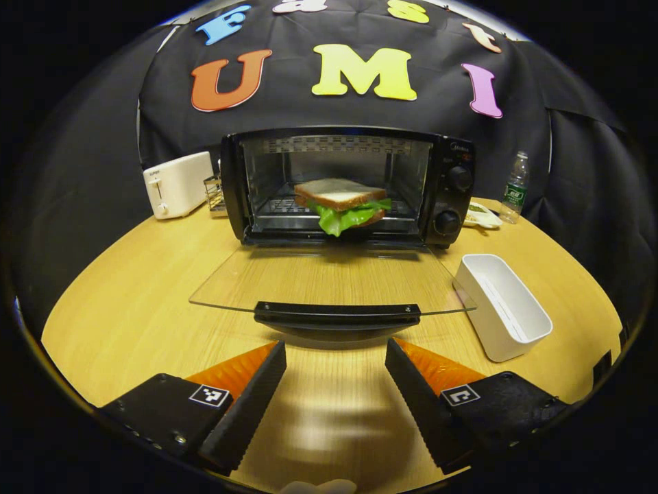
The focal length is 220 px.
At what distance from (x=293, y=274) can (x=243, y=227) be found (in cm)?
10.6

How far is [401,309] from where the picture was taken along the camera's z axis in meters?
0.159

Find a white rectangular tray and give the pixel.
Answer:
[502,305]

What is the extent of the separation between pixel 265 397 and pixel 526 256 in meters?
0.458

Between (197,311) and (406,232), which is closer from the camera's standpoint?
(197,311)

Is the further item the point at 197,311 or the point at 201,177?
the point at 201,177

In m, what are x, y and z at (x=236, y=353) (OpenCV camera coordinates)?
(-0.088, 0.111, 0.169)

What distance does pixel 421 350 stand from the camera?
0.113m

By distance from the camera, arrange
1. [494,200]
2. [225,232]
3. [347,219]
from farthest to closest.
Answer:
[494,200], [225,232], [347,219]

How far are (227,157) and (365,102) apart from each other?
1.665 ft

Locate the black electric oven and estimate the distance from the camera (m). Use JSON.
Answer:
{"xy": [444, 178], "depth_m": 0.234}

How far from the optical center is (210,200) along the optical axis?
0.428 m

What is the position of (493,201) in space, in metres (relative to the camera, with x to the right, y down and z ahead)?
(0.538, -0.176, 0.556)

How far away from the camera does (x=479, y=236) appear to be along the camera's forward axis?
0.351 m

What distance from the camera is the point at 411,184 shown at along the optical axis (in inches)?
11.91

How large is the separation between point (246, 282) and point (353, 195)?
19.1 cm

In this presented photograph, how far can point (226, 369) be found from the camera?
0.092m

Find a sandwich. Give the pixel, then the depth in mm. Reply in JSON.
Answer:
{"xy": [342, 204], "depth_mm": 279}

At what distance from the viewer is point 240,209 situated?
0.280 meters

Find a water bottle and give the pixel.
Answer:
(515, 186)

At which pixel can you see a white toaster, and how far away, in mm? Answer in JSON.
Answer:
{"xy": [177, 183], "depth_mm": 386}

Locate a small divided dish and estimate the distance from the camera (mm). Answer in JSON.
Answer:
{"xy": [481, 216], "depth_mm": 400}

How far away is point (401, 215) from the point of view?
0.302 m
